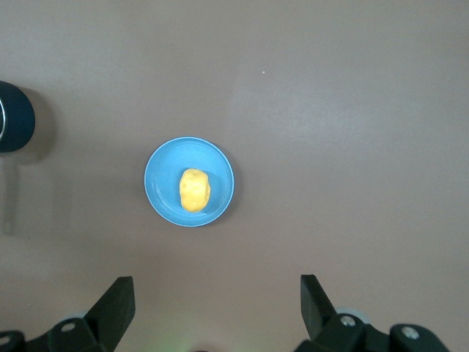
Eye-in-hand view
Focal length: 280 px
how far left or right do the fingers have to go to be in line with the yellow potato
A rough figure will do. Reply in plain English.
3 inches to the left, approximately.

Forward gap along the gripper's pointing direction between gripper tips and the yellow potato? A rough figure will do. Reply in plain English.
That'd be 17 inches.

